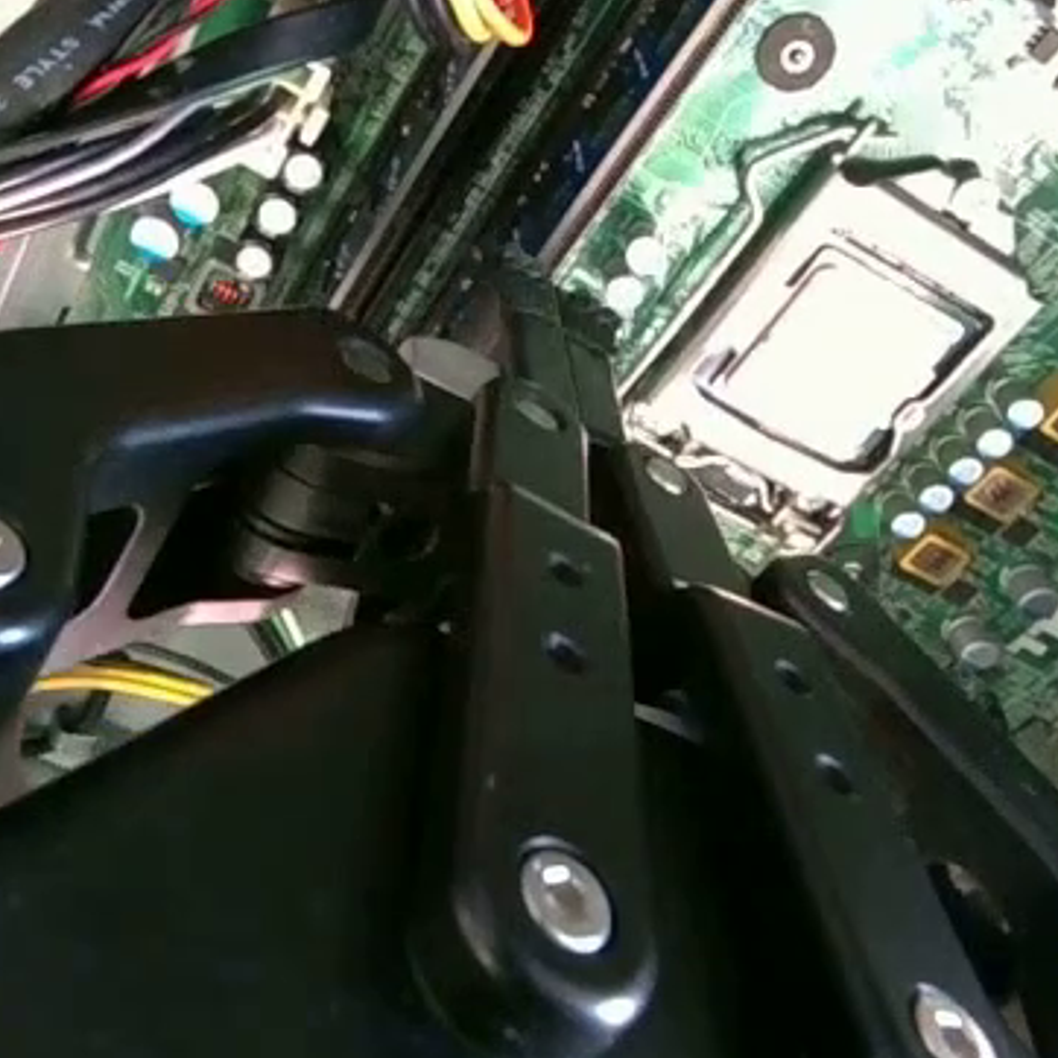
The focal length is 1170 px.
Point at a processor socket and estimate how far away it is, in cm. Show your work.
Position in the image: (840, 334)
Edge pixels: (720, 454), (953, 220)
Size in pixels = √((953 − 720)² + (454 − 220)²) = 330 px
Real size ≈ 5.5 cm
Distance from the camera = focal length × real size / size in pixels = 1170 × 5.5 / 330 = 19.5 cm
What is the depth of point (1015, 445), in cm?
21.0
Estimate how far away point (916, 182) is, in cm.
18.2
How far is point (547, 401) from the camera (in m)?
0.123
